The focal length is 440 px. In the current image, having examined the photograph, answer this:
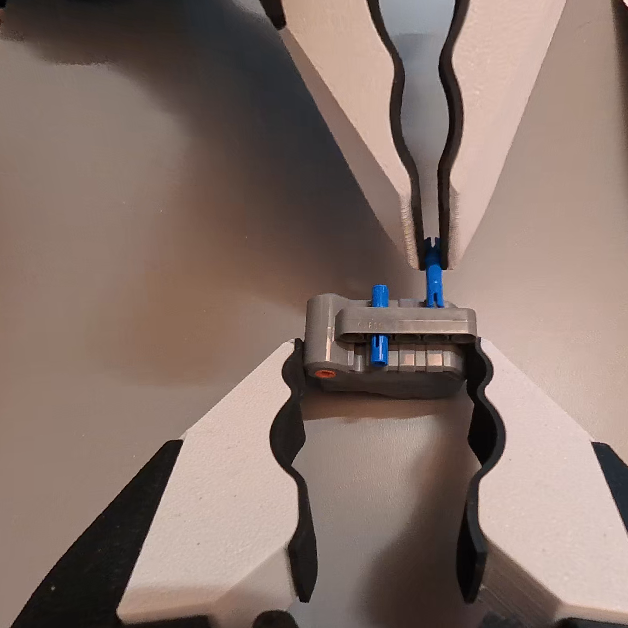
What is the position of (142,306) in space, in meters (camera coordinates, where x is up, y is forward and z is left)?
(0.000, 0.183, 0.062)

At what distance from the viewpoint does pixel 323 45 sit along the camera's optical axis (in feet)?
0.36

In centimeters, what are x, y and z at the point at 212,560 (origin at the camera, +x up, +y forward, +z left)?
(-3.8, 6.6, 1.5)

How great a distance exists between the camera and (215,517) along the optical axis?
73 mm

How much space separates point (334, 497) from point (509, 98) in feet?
0.40

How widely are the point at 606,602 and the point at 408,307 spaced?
0.278ft

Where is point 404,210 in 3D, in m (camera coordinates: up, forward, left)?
(0.026, 0.119, -0.025)

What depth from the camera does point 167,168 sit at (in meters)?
0.21

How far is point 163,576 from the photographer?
0.07 meters

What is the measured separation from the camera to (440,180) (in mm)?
115

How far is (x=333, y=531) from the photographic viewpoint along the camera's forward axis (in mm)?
133

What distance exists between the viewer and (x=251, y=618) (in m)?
0.06

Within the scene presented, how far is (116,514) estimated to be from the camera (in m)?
0.08

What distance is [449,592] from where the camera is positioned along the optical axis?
0.12 metres
